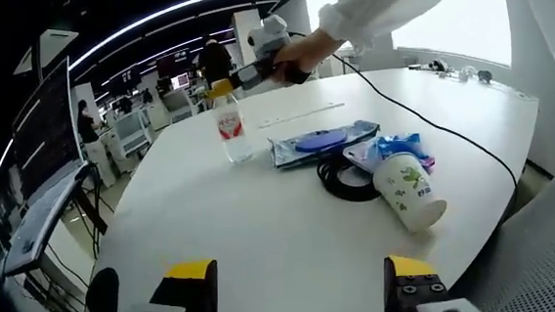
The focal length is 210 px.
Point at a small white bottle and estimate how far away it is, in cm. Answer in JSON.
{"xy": [226, 109], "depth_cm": 35.5}
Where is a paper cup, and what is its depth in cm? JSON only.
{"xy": [402, 179], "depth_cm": 21.1}
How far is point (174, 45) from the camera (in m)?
4.175
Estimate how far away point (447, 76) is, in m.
1.050
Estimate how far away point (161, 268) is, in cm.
21.3
